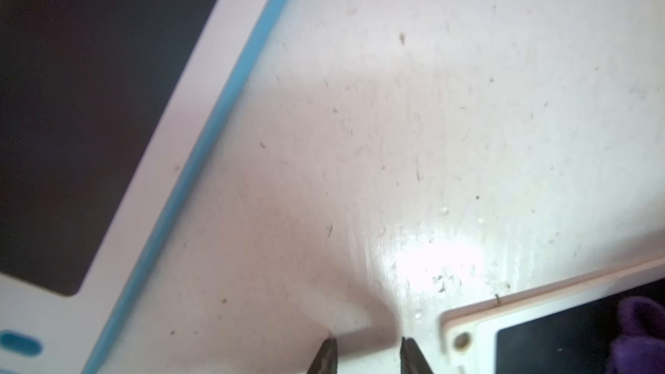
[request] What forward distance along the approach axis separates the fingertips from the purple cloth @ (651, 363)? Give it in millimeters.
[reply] About 5 millimeters
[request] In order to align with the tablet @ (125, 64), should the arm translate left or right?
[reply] Left
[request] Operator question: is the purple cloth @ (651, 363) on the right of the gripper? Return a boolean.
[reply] True
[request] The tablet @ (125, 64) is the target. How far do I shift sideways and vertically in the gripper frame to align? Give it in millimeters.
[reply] 58 millimeters to the left / 90 millimeters up
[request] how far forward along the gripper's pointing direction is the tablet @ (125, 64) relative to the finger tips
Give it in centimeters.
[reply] About 0.7 centimeters
